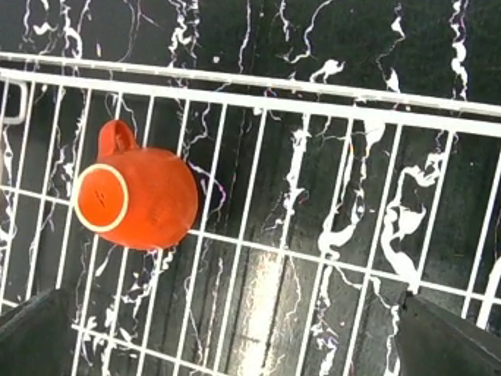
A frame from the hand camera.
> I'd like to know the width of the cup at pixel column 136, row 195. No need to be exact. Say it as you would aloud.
Sixty-four millimetres
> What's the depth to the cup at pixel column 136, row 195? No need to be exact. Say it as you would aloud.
Three hundred ten millimetres
